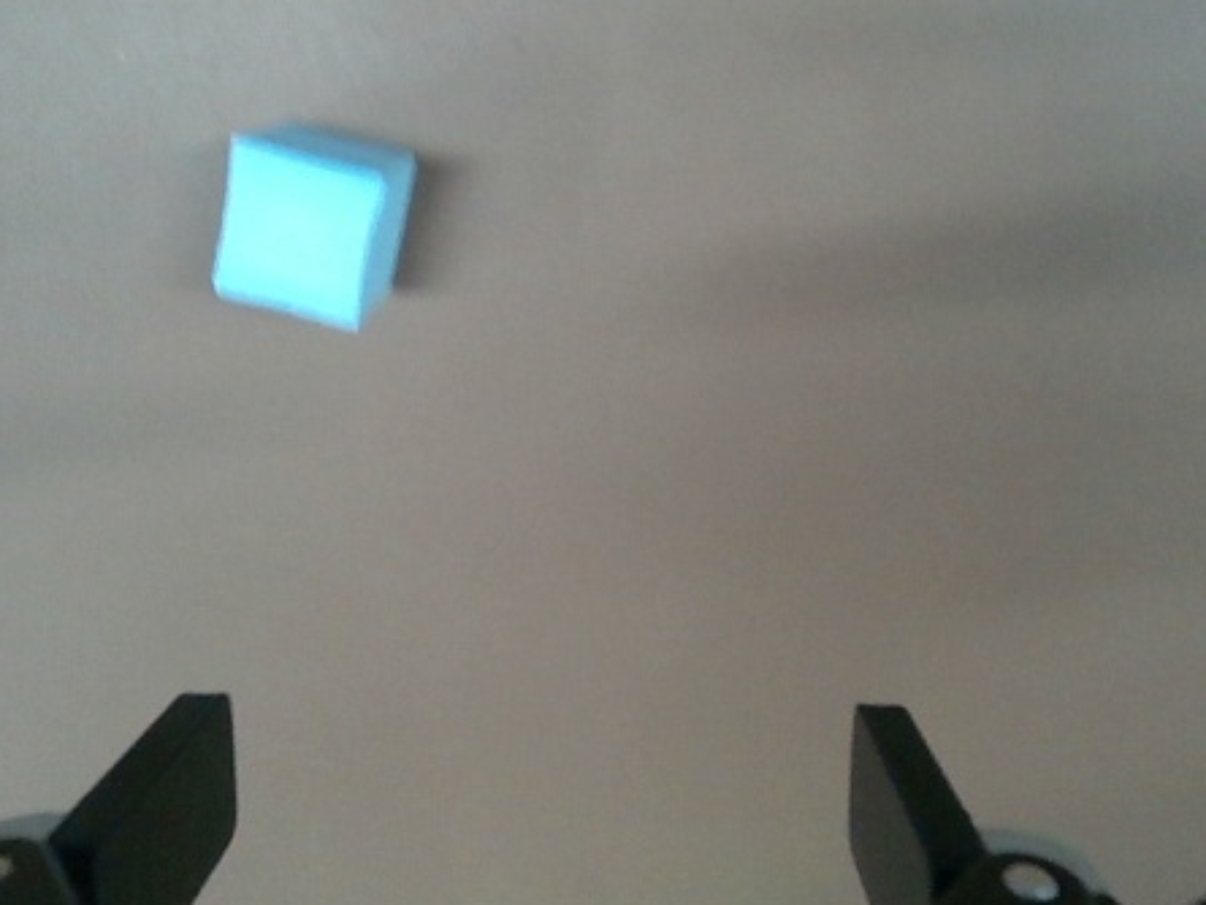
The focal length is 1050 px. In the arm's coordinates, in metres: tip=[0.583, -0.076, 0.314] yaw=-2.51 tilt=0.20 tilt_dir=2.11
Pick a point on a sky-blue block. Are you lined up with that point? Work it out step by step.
Sky-blue block: pixel (315, 212)
Where the gripper would land: (599, 307)
Gap right in the image ~ -0.105 m
Gap up in the image ~ 0.052 m
Image right, in the arm's axes = (cos(yaw), sin(yaw)) = (cos(-2.51), sin(-2.51)) = (-0.807, -0.590)
Image up, in the arm's axes = (-sin(yaw), cos(yaw)) = (0.590, -0.807)
Move = gap right * image right + gap up * image up = -0.105 * (-0.807, -0.590) + 0.052 * (0.590, -0.807) = (0.115, 0.020) m
Target = tip + move = (0.583, -0.076) + (0.115, 0.020) = (0.698, -0.056) m
Distance to move = sqrt(0.115**2 + 0.020**2) = 0.117 m
Lined up (within 0.02 m)? 0.117 >= 0.02, so no
